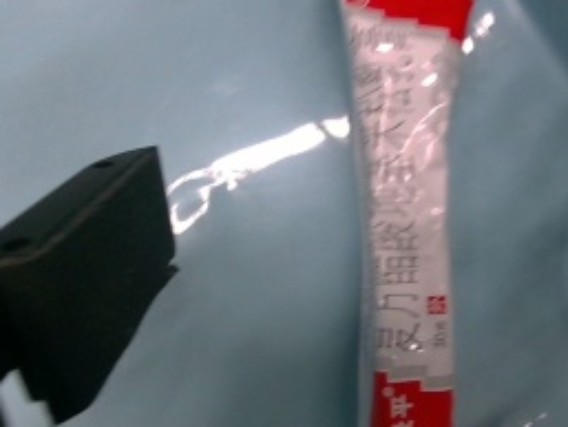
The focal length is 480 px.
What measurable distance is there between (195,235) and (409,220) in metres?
0.054

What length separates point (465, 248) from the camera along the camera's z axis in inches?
4.38

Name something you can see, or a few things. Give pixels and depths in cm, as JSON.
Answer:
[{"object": "tube", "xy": [409, 240], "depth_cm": 9.2}]

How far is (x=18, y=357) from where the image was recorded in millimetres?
66

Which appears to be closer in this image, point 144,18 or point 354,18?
point 354,18

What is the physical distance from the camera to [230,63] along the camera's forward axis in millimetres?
121

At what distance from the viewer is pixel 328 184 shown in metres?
0.117

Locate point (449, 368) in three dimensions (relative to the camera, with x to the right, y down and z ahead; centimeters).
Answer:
(3.2, 3.0, 9.0)

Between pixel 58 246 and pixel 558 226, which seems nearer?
pixel 58 246

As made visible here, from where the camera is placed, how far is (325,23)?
0.390ft

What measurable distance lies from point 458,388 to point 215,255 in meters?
0.067

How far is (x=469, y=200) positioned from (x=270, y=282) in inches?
2.05

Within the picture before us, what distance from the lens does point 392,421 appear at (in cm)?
9.1

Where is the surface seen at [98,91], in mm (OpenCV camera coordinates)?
(-45, -30, 126)

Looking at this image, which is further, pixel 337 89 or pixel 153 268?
pixel 337 89

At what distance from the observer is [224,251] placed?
0.119 m

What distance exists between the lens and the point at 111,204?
2.99 inches

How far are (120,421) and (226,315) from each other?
3.6 cm
